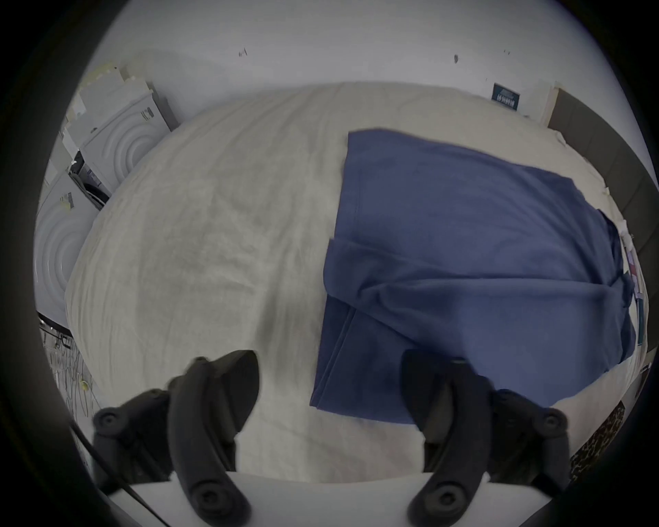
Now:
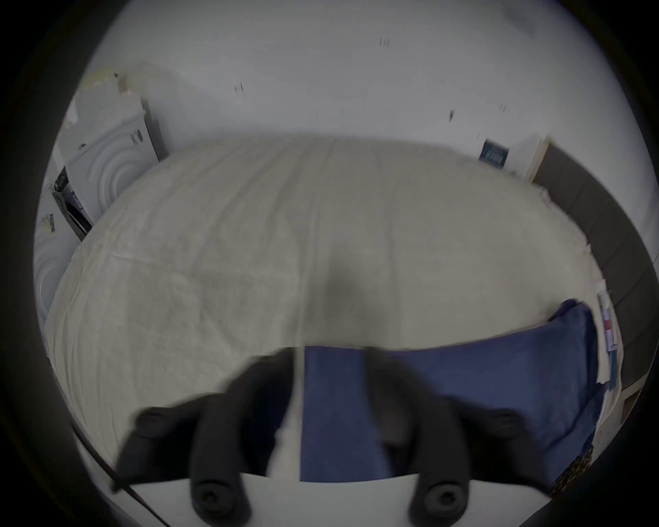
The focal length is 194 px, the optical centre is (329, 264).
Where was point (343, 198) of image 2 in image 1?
[351, 110]
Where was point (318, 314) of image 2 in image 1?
[329, 173]
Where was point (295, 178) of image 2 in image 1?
[305, 105]
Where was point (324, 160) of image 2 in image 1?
[333, 94]
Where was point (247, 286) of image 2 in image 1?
[259, 167]
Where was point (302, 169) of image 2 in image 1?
[311, 100]
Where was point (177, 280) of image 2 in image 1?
[192, 184]
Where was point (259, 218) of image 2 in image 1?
[272, 129]
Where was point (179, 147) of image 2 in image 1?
[190, 116]
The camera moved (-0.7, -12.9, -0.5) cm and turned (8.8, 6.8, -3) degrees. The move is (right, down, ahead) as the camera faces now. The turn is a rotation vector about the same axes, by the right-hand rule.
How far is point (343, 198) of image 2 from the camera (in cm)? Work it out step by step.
In image 1: (351, 110)
Lens distortion: too large to triangulate
Depth by eye ≈ 36.2 cm
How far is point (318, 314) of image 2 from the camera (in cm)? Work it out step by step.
In image 1: (329, 173)
Lens distortion: too large to triangulate
Depth by eye ≈ 22.0 cm
